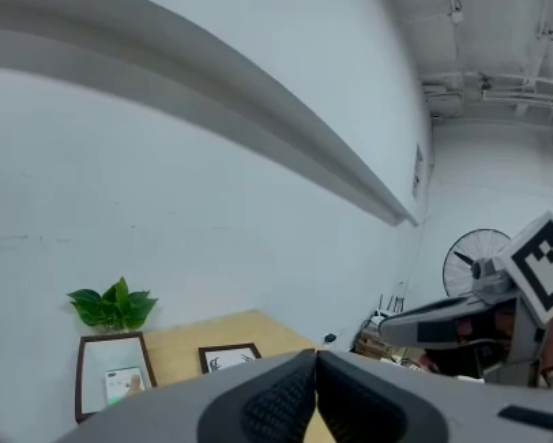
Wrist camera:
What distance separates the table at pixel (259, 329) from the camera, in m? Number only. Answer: 0.643
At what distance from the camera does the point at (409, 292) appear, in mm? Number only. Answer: 2235
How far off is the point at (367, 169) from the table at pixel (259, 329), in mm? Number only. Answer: 959
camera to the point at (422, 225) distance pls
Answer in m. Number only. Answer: 2.326
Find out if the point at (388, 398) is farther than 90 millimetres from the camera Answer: no
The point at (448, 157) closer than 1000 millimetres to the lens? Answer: no
